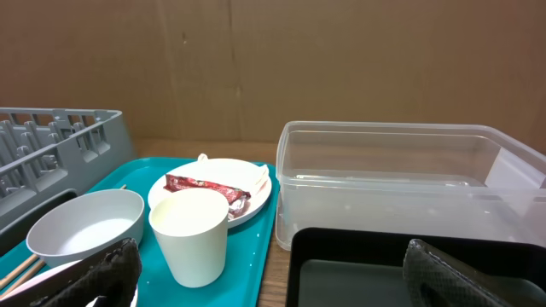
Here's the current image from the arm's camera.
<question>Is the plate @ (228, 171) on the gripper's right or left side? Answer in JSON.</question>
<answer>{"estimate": "left"}</answer>
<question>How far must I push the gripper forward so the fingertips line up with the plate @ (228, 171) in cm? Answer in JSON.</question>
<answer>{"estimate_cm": 35.5}</answer>
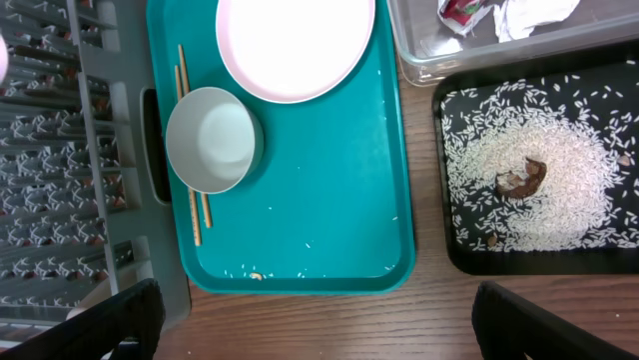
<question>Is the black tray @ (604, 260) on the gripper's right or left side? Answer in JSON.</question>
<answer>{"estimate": "right"}</answer>
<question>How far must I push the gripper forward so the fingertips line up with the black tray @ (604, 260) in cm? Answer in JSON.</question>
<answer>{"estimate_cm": 16.6}</answer>
